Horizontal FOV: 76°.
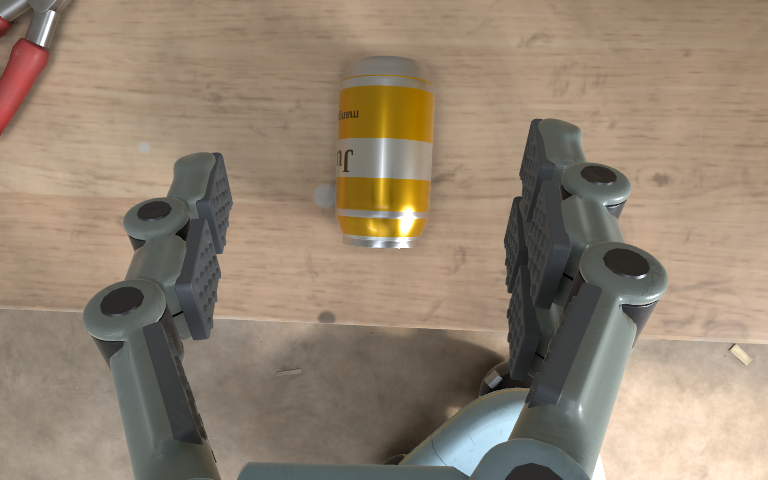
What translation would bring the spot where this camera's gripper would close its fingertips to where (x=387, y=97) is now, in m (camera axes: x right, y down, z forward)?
(0.005, -0.056, 0.097)

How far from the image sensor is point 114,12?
29.3 cm

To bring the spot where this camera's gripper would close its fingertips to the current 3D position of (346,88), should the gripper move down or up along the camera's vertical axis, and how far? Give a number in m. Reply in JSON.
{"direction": "up", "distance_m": 0.064}

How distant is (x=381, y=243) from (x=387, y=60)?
92 mm

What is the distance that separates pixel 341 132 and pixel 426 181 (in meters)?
0.05

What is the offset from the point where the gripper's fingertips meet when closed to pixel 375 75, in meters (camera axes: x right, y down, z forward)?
(-0.001, -0.067, 0.097)

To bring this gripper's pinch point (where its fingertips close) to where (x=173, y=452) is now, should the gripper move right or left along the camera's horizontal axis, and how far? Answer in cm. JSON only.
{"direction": "left", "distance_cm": 2.9}

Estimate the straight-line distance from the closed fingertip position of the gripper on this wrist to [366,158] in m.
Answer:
0.10

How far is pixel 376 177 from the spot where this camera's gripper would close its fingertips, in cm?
10.3

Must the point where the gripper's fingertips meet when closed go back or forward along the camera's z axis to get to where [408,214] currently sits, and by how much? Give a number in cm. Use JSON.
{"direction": "forward", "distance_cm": 10.7}

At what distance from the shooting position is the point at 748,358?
3.874 feet

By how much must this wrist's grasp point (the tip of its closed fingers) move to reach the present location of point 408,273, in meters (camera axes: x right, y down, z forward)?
(0.019, 0.035, 0.158)

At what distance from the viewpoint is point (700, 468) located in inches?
47.94

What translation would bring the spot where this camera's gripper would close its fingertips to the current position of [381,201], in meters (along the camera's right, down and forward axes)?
(0.002, -0.005, 0.102)

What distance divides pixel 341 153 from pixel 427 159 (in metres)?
0.04

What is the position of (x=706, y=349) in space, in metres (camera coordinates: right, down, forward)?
(0.784, 0.266, 1.188)

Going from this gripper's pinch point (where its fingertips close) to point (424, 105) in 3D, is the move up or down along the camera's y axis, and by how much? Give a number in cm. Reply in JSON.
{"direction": "up", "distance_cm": 5.5}

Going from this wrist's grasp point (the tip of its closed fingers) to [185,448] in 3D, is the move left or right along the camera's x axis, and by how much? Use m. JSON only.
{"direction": "left", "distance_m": 0.028}

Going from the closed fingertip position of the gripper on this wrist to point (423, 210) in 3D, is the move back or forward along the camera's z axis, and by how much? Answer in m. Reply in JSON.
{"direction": "forward", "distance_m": 0.115}

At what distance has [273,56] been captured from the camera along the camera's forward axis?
0.961ft
